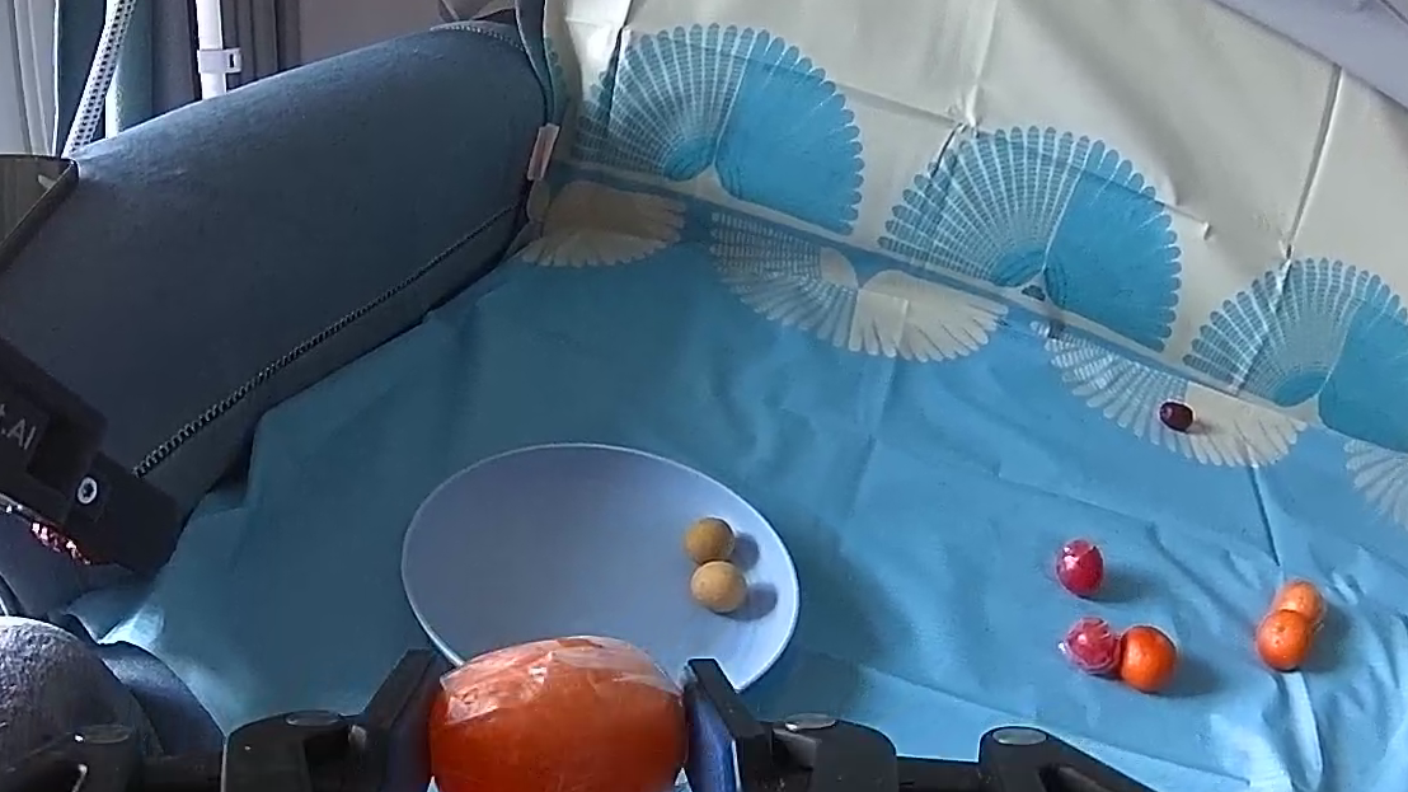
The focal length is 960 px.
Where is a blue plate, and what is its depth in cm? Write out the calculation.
Position in the image: (540, 542)
Opposite edges: (404, 542), (795, 577)
Size in the image = sqrt((795 - 404)^2 + (577 - 542)^2) = 393 px
Real size ≈ 19.8 cm
Depth = focal length * real size / size in the image = 960 * 19.8 / 393 = 48.4 cm
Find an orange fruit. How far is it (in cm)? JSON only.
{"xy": [1146, 650], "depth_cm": 43.4}
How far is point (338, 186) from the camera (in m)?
0.603
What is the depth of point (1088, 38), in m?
0.643
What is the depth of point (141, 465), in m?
0.453
